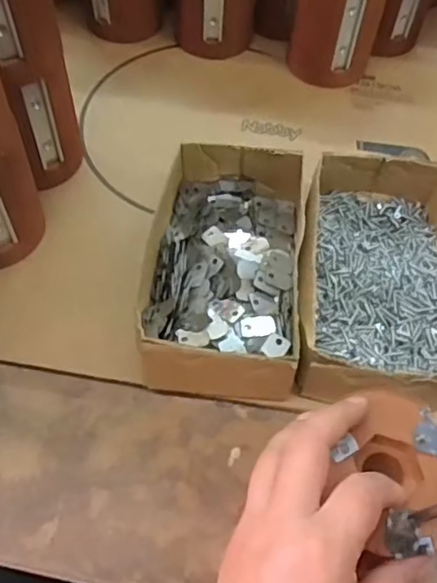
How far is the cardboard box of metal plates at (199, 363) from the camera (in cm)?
41.5
